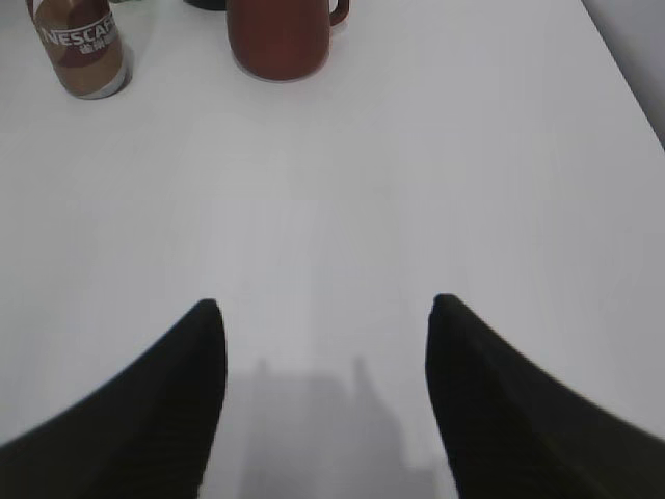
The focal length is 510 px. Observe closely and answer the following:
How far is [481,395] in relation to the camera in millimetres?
86

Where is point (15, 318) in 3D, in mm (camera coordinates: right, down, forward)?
(-169, 46, 271)

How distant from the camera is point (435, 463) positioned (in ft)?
0.78

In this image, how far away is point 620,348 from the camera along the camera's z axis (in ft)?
0.91

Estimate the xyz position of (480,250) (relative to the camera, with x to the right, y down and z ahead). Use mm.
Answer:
(88, 12, 309)

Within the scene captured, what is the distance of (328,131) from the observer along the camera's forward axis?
36.3 centimetres

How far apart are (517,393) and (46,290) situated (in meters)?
0.28

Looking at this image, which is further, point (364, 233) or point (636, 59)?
point (636, 59)

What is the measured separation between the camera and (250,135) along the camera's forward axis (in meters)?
0.36

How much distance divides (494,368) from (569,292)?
23.6cm

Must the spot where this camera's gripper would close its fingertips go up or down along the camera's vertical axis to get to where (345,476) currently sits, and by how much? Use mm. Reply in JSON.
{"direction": "down", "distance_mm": 86}

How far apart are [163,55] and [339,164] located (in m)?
0.18

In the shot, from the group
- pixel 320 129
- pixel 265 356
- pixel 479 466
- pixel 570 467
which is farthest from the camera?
pixel 320 129

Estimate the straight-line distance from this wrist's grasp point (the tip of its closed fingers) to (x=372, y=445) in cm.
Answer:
14.3

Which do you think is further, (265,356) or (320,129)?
(320,129)

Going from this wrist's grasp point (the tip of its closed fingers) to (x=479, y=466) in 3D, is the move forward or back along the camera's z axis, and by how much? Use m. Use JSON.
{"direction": "back", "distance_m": 0.033}

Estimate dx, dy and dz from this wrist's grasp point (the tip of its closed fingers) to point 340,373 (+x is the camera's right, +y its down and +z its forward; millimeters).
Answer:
(4, 48, 139)

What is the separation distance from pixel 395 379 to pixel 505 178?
0.16 m

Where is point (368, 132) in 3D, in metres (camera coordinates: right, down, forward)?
(0.024, -0.070, 0.365)

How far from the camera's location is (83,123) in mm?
359

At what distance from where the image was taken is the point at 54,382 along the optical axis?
0.828ft

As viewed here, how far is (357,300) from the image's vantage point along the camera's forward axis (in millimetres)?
285

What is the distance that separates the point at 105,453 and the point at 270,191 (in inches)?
10.61

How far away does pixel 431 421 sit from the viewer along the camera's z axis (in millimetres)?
250

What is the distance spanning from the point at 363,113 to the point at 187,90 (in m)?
0.13

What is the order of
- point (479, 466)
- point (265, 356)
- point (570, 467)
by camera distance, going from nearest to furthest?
1. point (570, 467)
2. point (479, 466)
3. point (265, 356)
